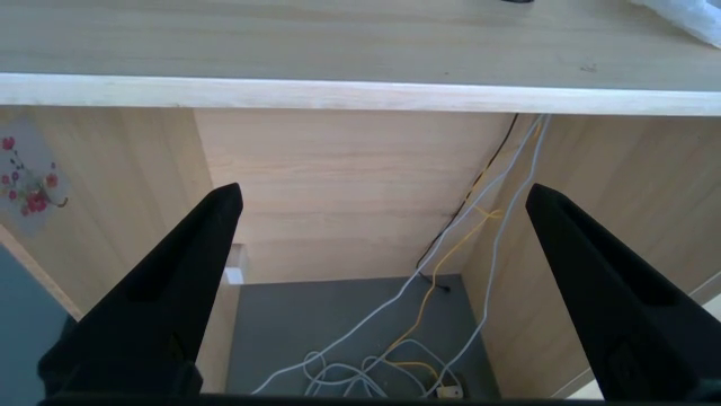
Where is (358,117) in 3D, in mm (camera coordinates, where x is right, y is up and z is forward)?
(3, 221, 805)

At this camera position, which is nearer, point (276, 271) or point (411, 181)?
point (411, 181)

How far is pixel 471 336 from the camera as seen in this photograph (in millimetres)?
1182

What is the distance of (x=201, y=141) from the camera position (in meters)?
0.77

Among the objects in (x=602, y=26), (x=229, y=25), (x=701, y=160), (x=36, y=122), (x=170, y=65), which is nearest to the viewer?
(x=170, y=65)

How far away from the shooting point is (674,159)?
56.3 centimetres

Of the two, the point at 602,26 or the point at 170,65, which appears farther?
the point at 602,26

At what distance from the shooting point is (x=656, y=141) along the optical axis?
587 millimetres

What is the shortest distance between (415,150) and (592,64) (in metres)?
0.68

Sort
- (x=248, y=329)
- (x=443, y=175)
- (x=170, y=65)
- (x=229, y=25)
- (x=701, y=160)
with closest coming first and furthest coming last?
1. (x=170, y=65)
2. (x=229, y=25)
3. (x=701, y=160)
4. (x=443, y=175)
5. (x=248, y=329)

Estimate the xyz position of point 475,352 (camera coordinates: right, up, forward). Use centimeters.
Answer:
(37.4, -41.9, 116.2)

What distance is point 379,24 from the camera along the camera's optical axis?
229 mm

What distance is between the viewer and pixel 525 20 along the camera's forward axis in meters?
0.25

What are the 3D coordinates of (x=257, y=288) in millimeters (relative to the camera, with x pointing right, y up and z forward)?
(-329, -228, 1217)

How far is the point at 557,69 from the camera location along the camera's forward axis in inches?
8.12

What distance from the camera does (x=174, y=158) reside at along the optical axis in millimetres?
628

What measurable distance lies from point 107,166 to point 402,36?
0.39 m

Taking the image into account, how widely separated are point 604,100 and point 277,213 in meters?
0.85

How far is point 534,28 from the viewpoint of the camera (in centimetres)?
23.8

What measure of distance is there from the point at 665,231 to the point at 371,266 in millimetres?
792

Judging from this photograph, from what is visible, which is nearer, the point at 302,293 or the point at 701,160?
the point at 701,160

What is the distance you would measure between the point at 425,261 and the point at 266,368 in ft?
1.93

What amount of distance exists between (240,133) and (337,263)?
55.5cm
